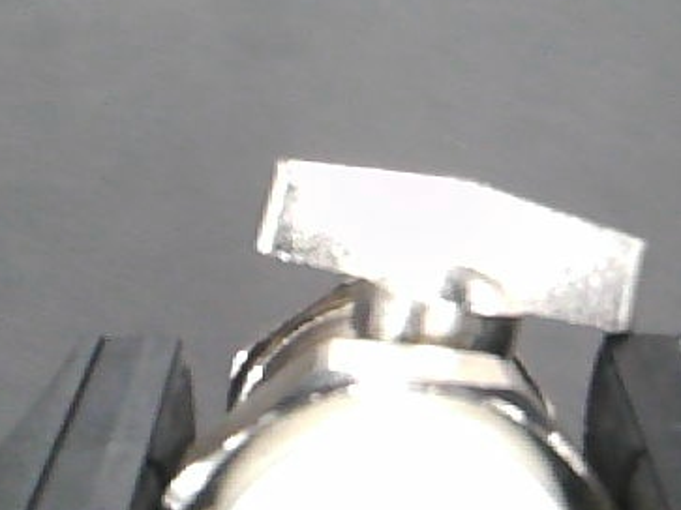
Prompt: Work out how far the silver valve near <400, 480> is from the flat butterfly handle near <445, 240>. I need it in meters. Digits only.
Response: 0.031

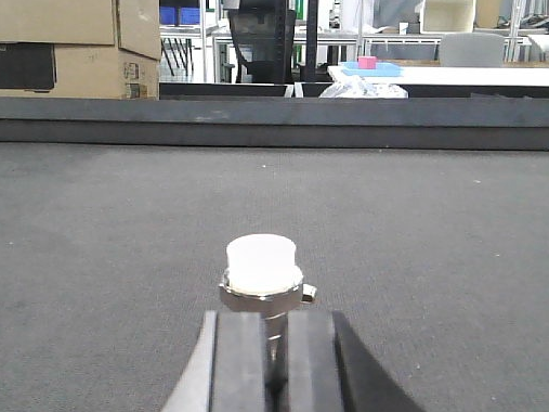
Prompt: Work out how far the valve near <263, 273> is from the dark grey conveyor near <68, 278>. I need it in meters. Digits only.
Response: 0.273

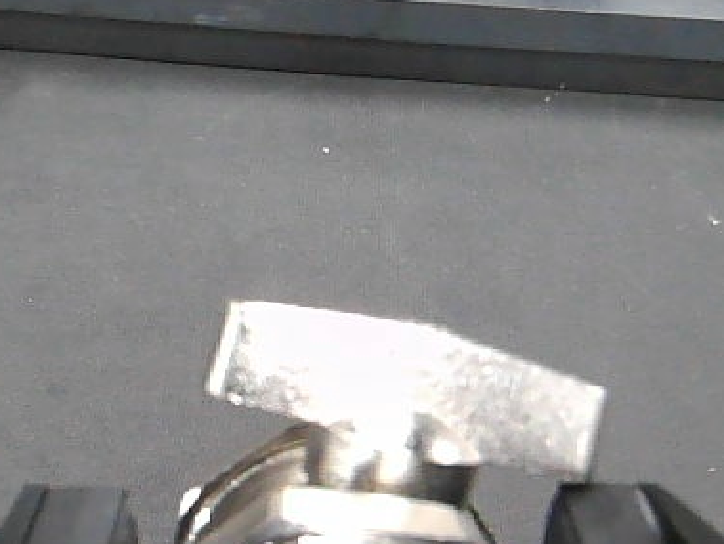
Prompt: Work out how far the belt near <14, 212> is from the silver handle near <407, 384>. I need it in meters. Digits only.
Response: 0.660

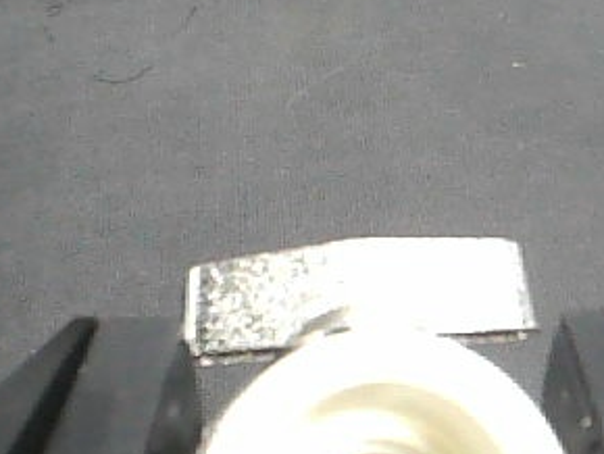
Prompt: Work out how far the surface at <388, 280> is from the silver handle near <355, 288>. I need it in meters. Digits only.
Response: 0.005

